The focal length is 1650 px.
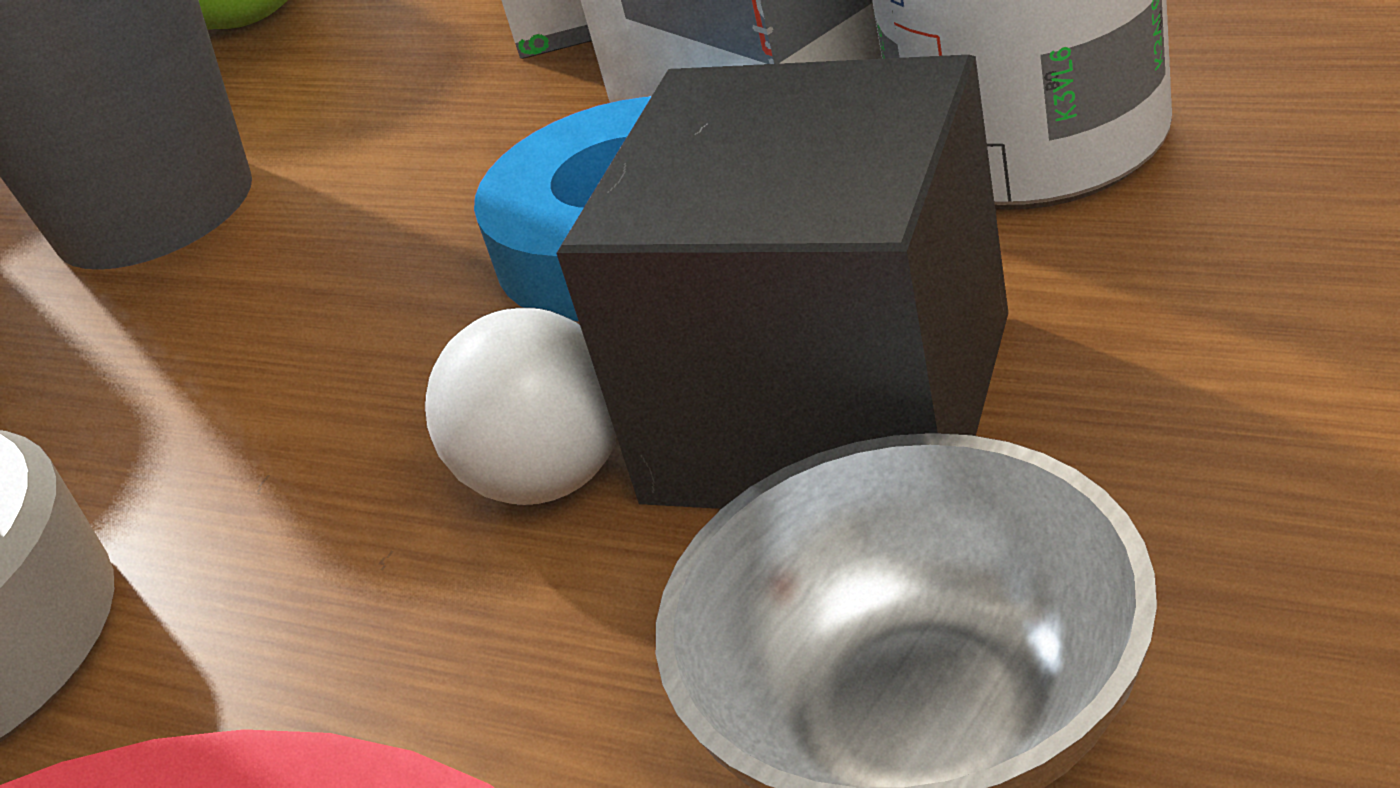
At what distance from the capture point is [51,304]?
0.453m

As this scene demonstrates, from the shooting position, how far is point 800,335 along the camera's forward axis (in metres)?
0.292

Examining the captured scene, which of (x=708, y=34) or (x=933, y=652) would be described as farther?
(x=708, y=34)

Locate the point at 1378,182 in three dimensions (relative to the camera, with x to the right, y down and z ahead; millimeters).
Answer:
(150, -47, 365)

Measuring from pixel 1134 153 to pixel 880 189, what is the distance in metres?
0.117

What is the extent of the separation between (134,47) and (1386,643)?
0.328 metres

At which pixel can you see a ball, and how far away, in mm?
[519, 407], 316 mm

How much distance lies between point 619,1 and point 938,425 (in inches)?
7.27

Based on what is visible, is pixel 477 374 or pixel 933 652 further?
pixel 477 374

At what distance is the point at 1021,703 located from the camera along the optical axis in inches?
10.66

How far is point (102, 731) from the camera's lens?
31.9 cm

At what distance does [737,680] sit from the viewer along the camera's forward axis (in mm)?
277

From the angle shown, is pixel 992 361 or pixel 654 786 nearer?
pixel 654 786

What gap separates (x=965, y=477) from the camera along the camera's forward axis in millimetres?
288

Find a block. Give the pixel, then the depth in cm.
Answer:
(790,268), 28.3 cm

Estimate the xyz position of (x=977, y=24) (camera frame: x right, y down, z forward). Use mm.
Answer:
(60, -79, 355)

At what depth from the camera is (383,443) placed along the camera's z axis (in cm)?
37.1

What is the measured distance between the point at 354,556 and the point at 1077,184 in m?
0.181

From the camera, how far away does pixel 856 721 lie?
27.5 cm
